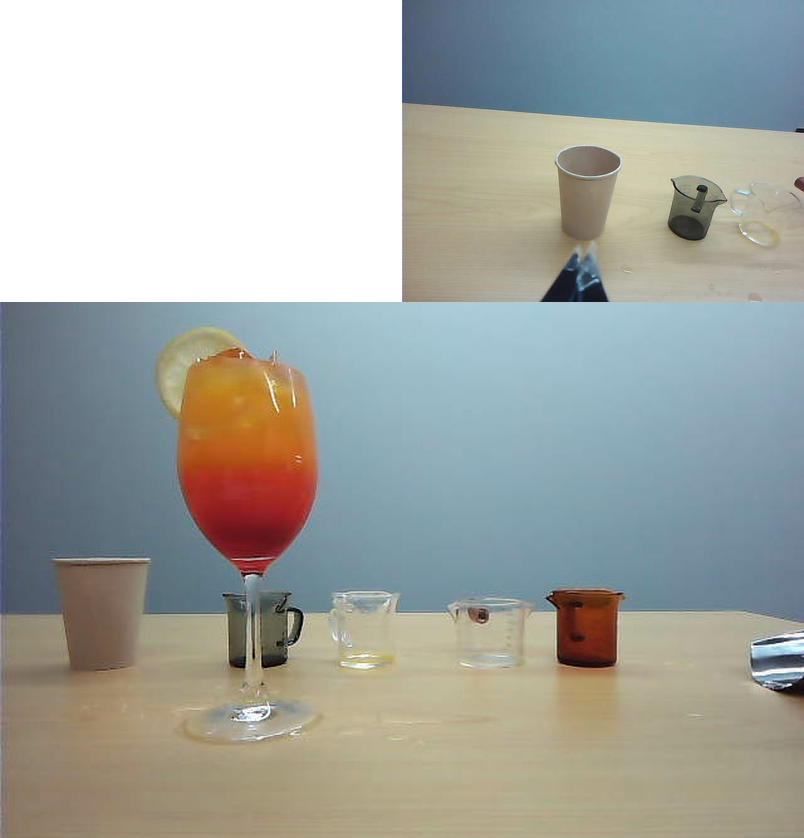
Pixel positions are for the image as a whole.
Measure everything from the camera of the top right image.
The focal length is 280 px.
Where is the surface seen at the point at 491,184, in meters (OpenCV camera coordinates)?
(-0.170, 0.048, 0.416)

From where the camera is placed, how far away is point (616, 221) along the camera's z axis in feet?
1.221

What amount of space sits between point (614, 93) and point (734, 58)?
0.295 metres

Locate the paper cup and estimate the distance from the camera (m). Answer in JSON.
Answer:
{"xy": [588, 192], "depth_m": 0.295}

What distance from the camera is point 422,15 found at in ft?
1.968

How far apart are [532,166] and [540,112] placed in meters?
0.273

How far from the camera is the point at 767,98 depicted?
28.80 inches

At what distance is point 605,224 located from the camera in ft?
1.197

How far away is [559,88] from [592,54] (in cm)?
11.3

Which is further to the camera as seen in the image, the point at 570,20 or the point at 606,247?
the point at 570,20

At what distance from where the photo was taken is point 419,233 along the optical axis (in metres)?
0.317

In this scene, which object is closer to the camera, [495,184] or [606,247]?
[606,247]

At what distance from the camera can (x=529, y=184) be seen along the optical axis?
427 mm

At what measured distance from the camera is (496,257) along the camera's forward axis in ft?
0.982

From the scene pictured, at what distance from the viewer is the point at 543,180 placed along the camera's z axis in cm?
44.0

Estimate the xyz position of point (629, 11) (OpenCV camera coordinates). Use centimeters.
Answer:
(4.5, -30.3, 62.0)

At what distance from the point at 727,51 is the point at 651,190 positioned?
0.427 m

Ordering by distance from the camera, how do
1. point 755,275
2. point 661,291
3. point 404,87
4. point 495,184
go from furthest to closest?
point 404,87
point 495,184
point 755,275
point 661,291
